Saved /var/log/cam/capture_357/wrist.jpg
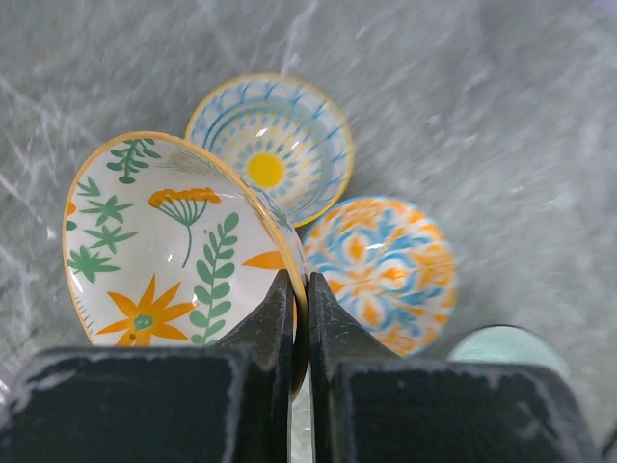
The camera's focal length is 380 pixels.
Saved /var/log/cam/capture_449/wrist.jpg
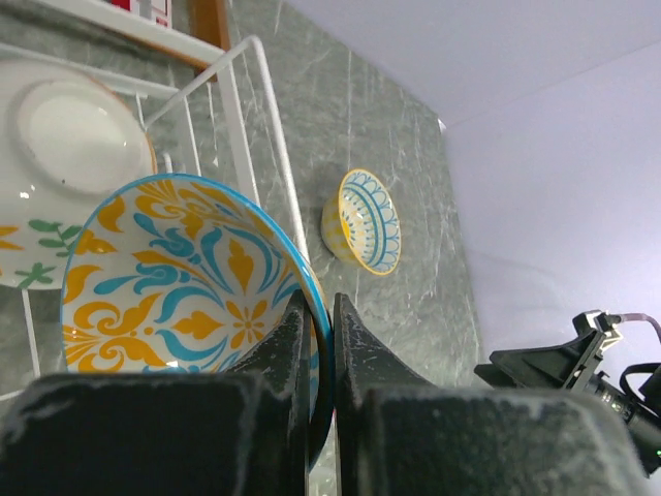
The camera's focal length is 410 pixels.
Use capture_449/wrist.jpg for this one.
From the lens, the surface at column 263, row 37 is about 462 mm away.
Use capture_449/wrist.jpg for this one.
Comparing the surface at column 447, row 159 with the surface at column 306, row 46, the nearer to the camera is the surface at column 306, row 46.
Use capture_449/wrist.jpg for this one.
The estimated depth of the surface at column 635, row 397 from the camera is 448 mm.
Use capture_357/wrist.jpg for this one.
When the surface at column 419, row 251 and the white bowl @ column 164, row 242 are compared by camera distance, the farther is the surface at column 419, row 251.
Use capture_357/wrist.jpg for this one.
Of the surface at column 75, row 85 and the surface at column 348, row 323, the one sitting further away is the surface at column 75, row 85.
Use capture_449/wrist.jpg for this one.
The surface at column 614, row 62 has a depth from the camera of 724 mm.
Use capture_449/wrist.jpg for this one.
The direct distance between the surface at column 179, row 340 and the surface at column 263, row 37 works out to 405 mm.
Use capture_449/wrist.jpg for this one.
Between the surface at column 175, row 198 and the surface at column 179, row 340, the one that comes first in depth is the surface at column 175, row 198.
